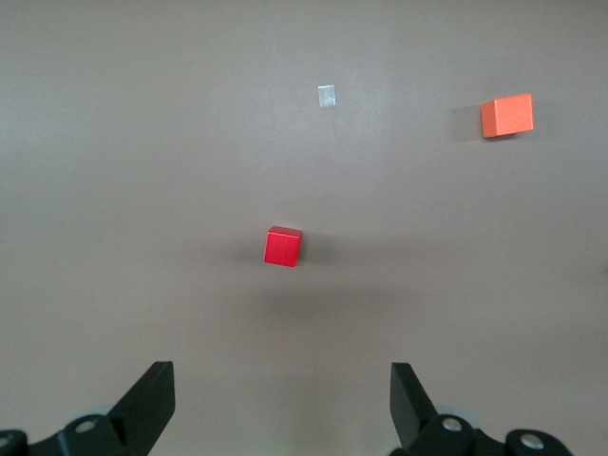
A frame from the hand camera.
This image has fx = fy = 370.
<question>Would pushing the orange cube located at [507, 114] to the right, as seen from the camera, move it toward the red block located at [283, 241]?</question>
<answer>no</answer>
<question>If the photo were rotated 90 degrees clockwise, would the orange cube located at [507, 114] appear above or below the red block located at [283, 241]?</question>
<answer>below</answer>
